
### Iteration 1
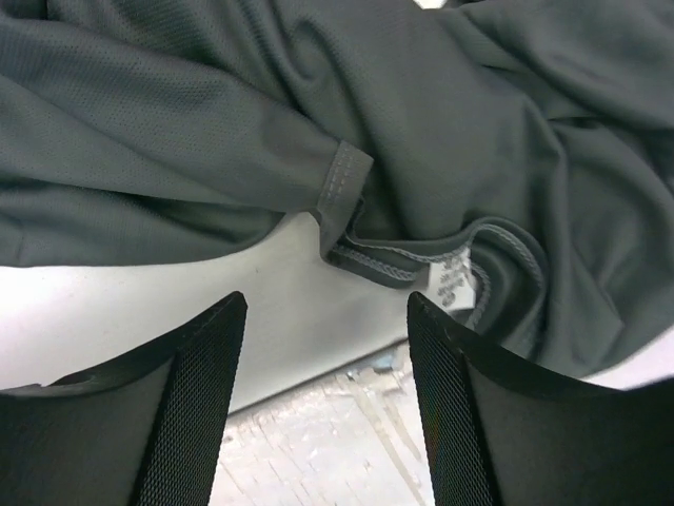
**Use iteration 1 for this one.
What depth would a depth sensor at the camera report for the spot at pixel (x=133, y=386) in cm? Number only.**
6.9


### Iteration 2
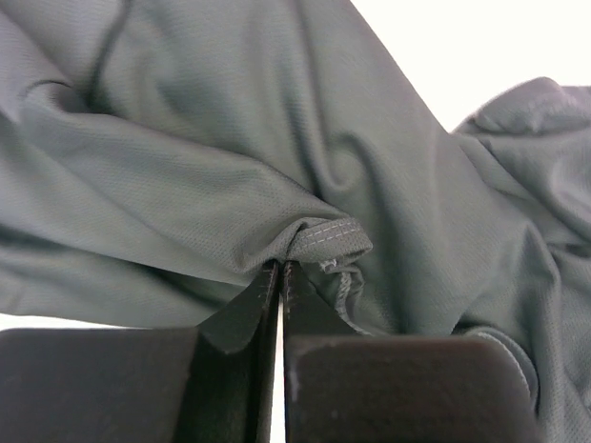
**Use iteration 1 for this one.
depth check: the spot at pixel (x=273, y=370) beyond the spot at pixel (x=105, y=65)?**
yes

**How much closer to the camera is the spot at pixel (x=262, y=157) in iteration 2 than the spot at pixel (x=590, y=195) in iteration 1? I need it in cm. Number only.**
3.1

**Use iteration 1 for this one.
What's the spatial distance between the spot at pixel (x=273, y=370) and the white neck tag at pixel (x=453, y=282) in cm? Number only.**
9.9

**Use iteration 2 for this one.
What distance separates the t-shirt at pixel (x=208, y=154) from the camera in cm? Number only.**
12.7

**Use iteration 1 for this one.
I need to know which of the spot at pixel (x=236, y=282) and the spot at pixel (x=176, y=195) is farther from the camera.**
spot at pixel (x=236, y=282)

